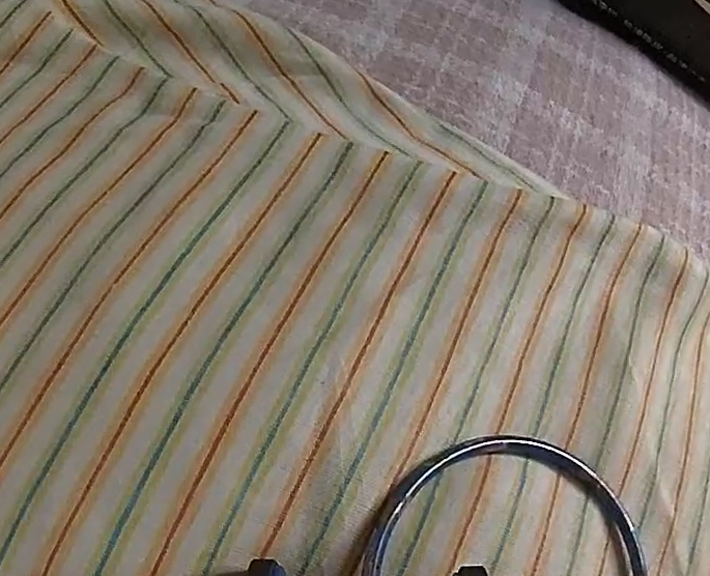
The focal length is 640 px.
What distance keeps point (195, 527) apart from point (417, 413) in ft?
0.172

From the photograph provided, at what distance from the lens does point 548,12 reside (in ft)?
0.775

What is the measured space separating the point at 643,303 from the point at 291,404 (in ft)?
0.334

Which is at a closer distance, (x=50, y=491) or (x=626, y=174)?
(x=50, y=491)

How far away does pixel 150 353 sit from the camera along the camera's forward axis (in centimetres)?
12.8

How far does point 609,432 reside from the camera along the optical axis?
145 millimetres

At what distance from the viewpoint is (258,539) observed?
0.375ft

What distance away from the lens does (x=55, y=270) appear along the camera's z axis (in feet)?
0.431

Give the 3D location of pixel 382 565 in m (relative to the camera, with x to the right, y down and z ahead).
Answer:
(0.006, 0.054, 0.117)

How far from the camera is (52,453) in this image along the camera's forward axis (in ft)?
0.370

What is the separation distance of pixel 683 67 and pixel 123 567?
10.71 inches

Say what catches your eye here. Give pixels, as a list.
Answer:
- blue bangle (633, 553)

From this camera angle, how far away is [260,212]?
0.151m

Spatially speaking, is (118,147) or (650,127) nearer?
(118,147)

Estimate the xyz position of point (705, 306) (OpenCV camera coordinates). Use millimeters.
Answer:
(105, 1, 174)

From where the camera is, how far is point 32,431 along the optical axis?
114 mm

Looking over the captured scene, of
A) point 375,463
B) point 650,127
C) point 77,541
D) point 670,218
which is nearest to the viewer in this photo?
point 77,541

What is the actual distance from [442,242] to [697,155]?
0.419 feet
